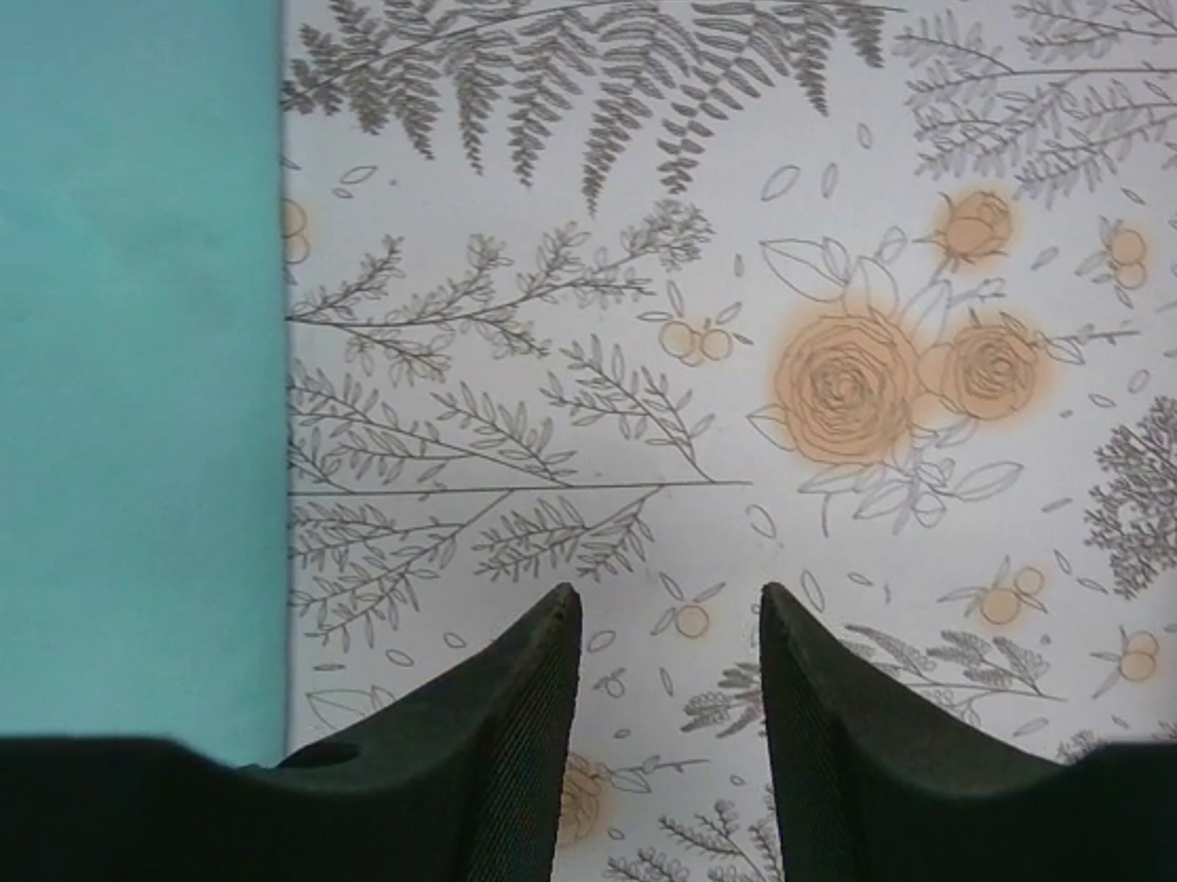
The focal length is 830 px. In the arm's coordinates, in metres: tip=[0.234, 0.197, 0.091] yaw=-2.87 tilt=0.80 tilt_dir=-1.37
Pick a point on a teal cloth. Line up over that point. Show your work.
Teal cloth: at (142, 338)
Spot straight below the gripper: (651, 544)
Gap right in the picture ≈ -0.130 m
Gap up in the picture ≈ 0.055 m
Picture right, in the arm's axes = (cos(yaw), sin(yaw)) = (cos(-2.87), sin(-2.87)) = (-0.963, -0.268)
Picture up, in the arm's axes = (-sin(yaw), cos(yaw)) = (0.268, -0.963)
Move = gap right · picture right + gap up · picture up = -0.130 · (-0.963, -0.268) + 0.055 · (0.268, -0.963) = (0.140, -0.018) m
New position = tip + move = (0.234, 0.197) + (0.140, -0.018) = (0.374, 0.179) m
Distance to move = √(0.140² + (-0.018)²) = 0.141 m
Lined up already (within 0.02 m)? 0.141 ≥ 0.02, so no
